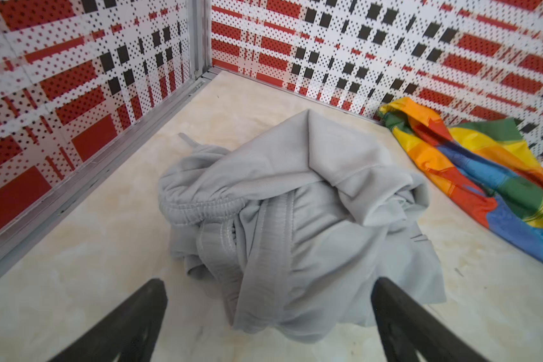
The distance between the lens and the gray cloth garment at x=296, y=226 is 18.3 cm.
